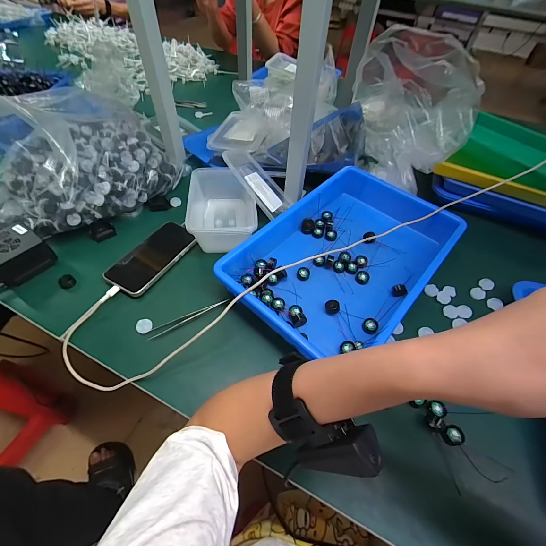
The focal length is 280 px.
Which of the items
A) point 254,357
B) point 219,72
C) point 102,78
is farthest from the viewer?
point 219,72

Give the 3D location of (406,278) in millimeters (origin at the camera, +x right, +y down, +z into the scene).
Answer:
(217, 9, 451)

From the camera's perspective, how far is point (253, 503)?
63.5 cm

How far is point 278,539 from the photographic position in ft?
1.355

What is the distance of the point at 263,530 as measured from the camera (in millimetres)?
443

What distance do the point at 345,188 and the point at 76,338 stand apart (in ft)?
1.765

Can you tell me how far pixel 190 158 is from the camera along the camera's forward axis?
0.687 metres

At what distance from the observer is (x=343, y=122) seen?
0.558 metres

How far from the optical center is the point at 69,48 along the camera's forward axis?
1.118m

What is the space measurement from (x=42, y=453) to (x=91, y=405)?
174 mm

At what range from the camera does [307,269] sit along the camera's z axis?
0.464 meters

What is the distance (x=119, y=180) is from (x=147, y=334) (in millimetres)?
287

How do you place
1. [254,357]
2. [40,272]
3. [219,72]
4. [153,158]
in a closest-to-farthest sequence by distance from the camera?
[254,357] < [40,272] < [153,158] < [219,72]

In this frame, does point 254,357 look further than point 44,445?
No

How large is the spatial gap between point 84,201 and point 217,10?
104.5 centimetres

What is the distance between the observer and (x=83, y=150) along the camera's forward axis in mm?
514

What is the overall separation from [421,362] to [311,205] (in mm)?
391

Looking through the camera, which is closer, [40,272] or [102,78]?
[40,272]

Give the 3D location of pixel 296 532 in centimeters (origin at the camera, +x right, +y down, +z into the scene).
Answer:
(3.6, 39.6, 42.3)

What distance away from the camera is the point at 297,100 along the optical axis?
424 mm

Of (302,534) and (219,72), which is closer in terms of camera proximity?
(302,534)

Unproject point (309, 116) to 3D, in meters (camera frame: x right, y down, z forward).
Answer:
(0.058, -0.250, 0.443)

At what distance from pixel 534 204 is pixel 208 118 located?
859 mm
